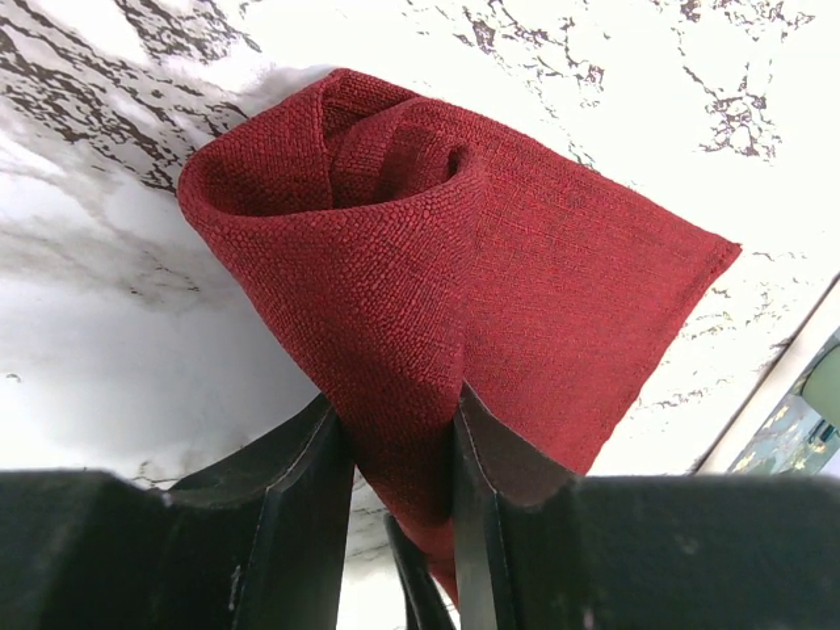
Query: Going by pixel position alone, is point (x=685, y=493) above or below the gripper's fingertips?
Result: Point (x=685, y=493) appears below the gripper's fingertips in the image.
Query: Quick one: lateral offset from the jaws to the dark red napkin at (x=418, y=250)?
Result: Around 0.5 cm to the right.
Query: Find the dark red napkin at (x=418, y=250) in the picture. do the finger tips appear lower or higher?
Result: In the picture, the finger tips appear lower than the dark red napkin at (x=418, y=250).
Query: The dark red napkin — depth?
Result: The camera is 10.1 cm from the dark red napkin.
